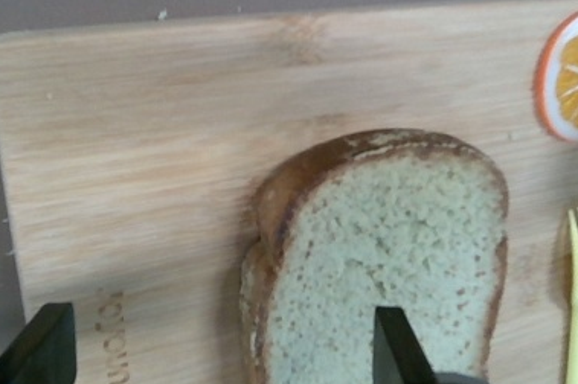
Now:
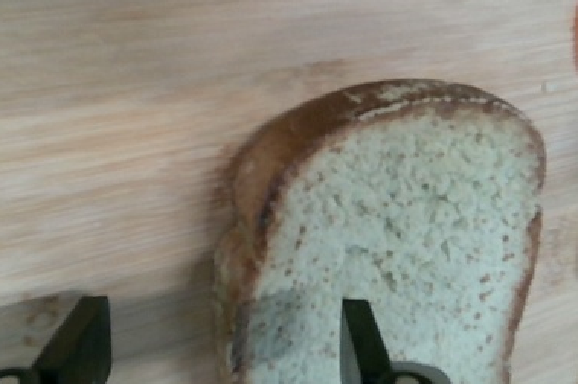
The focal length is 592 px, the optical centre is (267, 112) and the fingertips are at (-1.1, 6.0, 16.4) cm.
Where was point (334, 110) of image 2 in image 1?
[336, 152]
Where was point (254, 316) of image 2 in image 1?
[273, 312]
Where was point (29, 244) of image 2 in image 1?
[105, 250]
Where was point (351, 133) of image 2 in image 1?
[348, 169]
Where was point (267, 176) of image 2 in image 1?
[284, 201]
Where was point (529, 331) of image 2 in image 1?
[509, 345]
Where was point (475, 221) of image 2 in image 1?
[450, 243]
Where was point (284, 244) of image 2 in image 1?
[296, 255]
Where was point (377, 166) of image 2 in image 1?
[369, 196]
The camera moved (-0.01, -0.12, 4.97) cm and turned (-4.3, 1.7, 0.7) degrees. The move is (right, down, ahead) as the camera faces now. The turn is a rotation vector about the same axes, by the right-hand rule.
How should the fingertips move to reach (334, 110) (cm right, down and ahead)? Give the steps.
Same point in image 1: (336, 152)
Lens distortion: small
With the camera's turn undone = (336, 152) rotated by (4.3, -1.7, -0.7) degrees = (318, 107)
Shift in x = 318 - 334 = -16 px
Pixels from centre = 318 - 267 = 51 px
Depth = (focal length × move right - pixels from centre × move ahead) / shift = (592 × (-0.01) - 51 × 4.97) / (-16) = (-5.92 - 253.47) / (-16) = -259.39 / (-16) = 16.2 cm
Right of the camera = (x - centre x) × depth / focal length = (334 - 267) × 16.2 / 592 = 1.8 cm
Down from the camera = (y - centre y) × depth / focal length = (110 - 112) × 16.2 / 592 = -0.1 cm
From the fingertips = (right, down, depth) - fingertips = (1.8, -0.1, 16.2) - (-1.1, 6.0, 16.4) = (2.9, -6.1, -0.2) cm
Between the fingers? no
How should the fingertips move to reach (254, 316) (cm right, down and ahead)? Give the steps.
Same point in image 1: (273, 312)
Lens distortion: small
With the camera's turn undone = (273, 312) rotated by (4.3, -1.7, -0.7) degrees = (258, 264)
Shift in y = 264 - 316 = -52 px
Pixels from centre = 264 - 112 = 152 px
Depth = (focal length × move down - pixels from centre × move ahead) / shift = (592 × (-0.12) - 152 × 4.97) / (-52) = (-71.04 - 755.44) / (-52) = -826.48 / (-52) = 15.9 cm
Right of the camera = (x - centre x) × depth / focal length = (254 - 267) × 15.9 / 592 = -0.3 cm
Down from the camera = (y - centre y) × depth / focal length = (316 - 112) × 15.9 / 592 = 5.5 cm
From the fingertips = (right, down, depth) - fingertips = (-0.3, 5.5, 15.9) - (-1.1, 6.0, 16.4) = (0.8, -0.5, -0.5) cm
Between the fingers? yes
